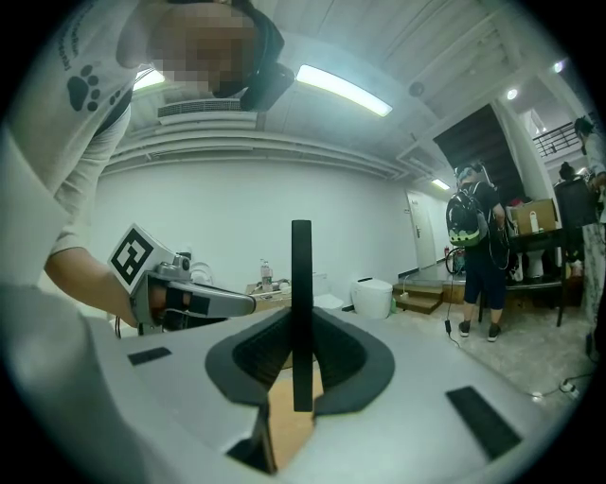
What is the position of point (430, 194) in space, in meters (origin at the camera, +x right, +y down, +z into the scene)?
(3.975, -1.466, 3.474)

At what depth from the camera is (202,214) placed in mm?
1603

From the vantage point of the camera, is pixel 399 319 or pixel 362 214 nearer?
pixel 399 319

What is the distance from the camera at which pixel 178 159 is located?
4.936ft

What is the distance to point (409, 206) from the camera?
2.89 metres

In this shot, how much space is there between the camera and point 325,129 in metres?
1.83

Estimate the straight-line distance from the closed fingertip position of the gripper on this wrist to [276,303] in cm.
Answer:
100.6

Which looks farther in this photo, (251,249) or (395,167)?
(395,167)

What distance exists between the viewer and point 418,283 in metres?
2.01

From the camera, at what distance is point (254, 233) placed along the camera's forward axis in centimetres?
177.4

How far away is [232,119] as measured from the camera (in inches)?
50.98

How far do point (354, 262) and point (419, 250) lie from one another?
205.1cm

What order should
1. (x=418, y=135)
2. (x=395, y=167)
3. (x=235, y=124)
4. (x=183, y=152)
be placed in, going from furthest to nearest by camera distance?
1. (x=395, y=167)
2. (x=418, y=135)
3. (x=183, y=152)
4. (x=235, y=124)

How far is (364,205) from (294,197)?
1255 millimetres

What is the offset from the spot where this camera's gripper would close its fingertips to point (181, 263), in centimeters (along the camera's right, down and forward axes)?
(-17.0, -2.1, 6.5)

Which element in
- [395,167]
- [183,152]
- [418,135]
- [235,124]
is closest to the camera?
[235,124]

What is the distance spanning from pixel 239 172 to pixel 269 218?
817 mm

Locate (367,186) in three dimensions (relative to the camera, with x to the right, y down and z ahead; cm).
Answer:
(124.2, -104.2, 250.1)

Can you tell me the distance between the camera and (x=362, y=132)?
1868 mm

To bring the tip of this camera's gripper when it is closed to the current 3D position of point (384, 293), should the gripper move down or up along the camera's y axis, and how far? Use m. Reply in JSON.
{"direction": "down", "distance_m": 0.581}

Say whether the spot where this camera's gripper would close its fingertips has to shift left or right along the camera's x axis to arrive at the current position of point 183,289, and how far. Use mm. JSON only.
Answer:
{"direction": "left", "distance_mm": 123}

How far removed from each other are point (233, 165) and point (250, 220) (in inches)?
34.62

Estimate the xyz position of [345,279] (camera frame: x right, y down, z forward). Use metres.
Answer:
(0.632, 0.570, 2.050)

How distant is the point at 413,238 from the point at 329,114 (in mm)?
2973

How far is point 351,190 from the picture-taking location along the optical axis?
234.8 cm

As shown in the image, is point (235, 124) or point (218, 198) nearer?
point (235, 124)

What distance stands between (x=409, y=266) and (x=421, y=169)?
210.5 cm
